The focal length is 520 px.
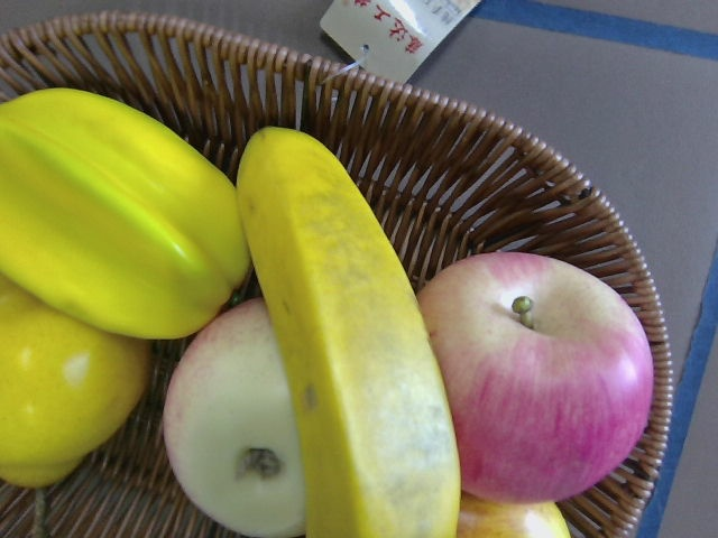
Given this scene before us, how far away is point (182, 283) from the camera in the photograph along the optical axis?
0.548ft

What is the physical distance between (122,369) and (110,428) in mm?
24

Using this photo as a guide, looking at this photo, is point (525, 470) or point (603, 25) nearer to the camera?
point (525, 470)

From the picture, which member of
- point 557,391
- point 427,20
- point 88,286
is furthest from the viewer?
point 427,20

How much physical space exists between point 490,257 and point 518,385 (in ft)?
0.161

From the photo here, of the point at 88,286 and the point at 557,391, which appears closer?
the point at 557,391

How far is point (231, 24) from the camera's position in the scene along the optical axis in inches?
8.53

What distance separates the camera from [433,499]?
131 mm

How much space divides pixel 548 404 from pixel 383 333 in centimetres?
4.9

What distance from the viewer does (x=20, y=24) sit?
21.9 cm

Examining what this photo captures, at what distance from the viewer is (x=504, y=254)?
17.8cm

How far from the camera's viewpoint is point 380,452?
0.128 m

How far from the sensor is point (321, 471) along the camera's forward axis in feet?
0.441

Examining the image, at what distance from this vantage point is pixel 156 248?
16.1cm

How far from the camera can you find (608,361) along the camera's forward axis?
5.80 inches

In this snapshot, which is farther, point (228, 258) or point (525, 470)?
point (228, 258)

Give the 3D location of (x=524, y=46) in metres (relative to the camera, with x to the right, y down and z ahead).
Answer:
(0.068, -0.092, 0.215)

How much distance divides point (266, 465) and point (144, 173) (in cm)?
9.9

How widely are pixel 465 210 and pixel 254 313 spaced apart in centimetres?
9.5

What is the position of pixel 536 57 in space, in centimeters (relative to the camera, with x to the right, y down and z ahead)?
(7.3, -8.7, 21.5)

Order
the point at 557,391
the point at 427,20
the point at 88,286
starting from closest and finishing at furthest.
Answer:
the point at 557,391 < the point at 88,286 < the point at 427,20

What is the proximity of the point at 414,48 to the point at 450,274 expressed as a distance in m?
0.096

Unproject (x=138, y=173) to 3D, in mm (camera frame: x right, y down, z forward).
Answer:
(-70, -30, 164)
